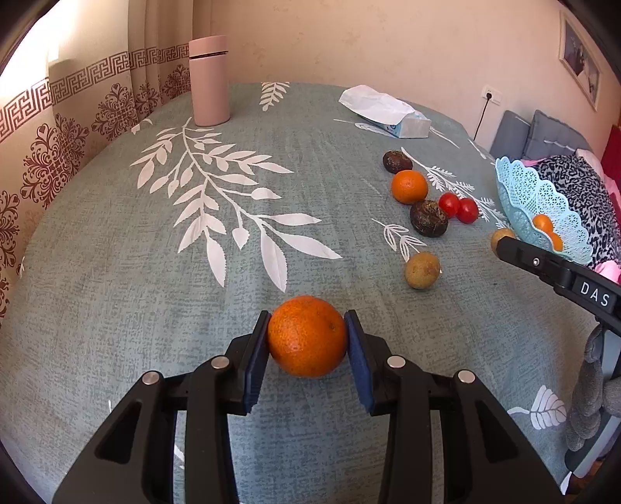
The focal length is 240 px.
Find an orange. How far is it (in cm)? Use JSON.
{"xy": [307, 333], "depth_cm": 9.4}
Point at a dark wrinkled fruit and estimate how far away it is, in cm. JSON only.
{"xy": [427, 217], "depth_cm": 19.7}
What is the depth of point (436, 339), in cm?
13.7
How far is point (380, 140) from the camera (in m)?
0.33
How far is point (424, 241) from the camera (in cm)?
20.3
